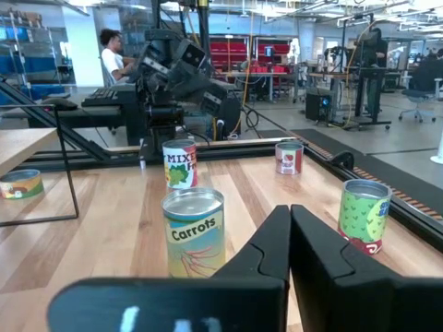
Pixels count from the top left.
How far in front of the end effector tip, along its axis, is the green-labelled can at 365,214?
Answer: Close to 24.1 cm.
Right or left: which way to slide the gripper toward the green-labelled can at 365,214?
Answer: Going by the photo, right.
